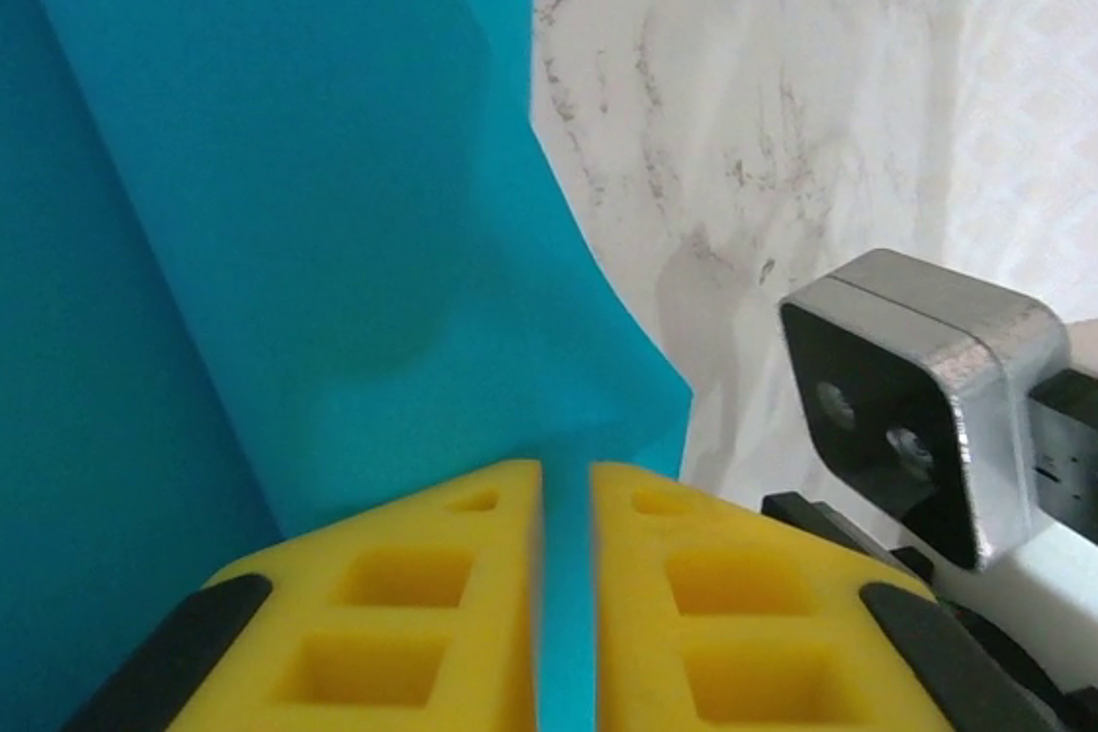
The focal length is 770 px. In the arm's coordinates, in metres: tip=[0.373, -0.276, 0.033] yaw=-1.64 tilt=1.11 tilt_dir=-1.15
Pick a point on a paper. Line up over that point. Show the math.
Paper: pixel (231, 188)
Where the gripper would land: (564, 501)
Error right in the picture ≈ -0.038 m
Error up in the picture ≈ 0.038 m
Picture right, in the arm's axes = (cos(yaw), sin(yaw)) = (cos(-1.64), sin(-1.64)) = (-0.069, -0.998)
Picture up, in the arm's axes = (-sin(yaw), cos(yaw)) = (0.998, -0.069)
Move = error right × picture right + error up × picture up = -0.038 × (-0.069, -0.998) + 0.038 × (0.998, -0.069) = (0.041, 0.035) m
New position = tip + move = (0.373, -0.276) + (0.041, 0.035) = (0.414, -0.241) m
Distance to move = √(0.041² + 0.035²) = 0.054 m
Lined up before the move (within 0.02 m)? 0.054 ≥ 0.02, so no
